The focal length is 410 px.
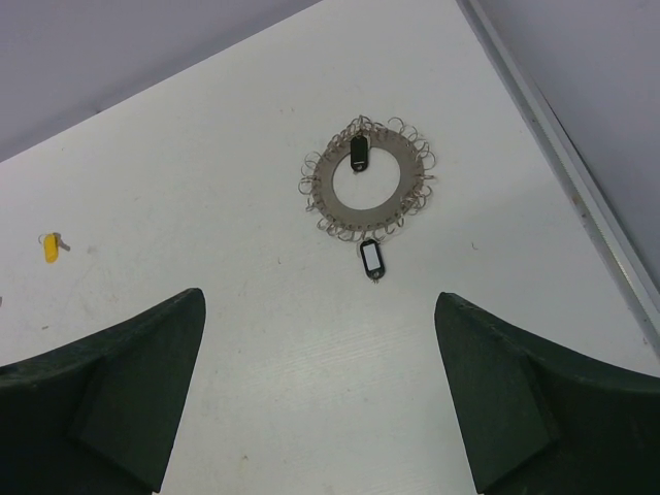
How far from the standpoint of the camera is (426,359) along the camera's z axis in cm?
41.6

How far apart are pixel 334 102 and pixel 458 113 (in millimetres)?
164

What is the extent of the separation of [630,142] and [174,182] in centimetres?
55.4

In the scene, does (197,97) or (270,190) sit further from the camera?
(197,97)

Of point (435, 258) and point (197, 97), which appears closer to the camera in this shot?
point (435, 258)

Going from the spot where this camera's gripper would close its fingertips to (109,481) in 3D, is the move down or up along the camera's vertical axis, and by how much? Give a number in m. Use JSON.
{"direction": "down", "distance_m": 0.030}

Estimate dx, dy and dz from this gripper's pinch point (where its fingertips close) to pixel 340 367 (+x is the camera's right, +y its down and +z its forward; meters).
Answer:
(0.017, 0.113, 0.292)

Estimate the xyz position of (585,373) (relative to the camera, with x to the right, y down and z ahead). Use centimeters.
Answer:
(4.6, 2.3, 7.2)

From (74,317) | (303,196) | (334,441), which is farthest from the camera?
(74,317)

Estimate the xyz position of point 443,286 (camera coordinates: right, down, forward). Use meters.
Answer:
(0.124, 0.043, 0.433)

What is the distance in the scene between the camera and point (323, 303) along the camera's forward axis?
0.469 m

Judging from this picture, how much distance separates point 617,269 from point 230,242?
17.06 inches

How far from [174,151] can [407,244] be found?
38.6 cm

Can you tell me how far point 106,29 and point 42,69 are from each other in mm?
126

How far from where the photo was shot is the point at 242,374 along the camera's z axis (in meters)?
0.474

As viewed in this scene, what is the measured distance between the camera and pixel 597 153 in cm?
43.2

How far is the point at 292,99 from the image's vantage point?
574 mm

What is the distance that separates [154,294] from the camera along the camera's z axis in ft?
1.794

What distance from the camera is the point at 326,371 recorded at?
445 mm

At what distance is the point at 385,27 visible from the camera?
561 millimetres

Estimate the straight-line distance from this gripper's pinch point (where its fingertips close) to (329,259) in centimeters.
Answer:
33.4

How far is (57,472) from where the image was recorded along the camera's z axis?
0.069 meters

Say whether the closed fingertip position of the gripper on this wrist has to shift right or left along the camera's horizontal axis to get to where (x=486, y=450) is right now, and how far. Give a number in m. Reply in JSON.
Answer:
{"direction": "right", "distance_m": 0.043}

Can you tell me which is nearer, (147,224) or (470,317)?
(470,317)

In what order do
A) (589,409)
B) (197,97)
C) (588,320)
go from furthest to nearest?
(197,97) > (588,320) > (589,409)

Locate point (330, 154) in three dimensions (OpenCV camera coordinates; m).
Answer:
(0.003, -0.119, 0.526)

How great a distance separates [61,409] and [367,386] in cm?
38.8
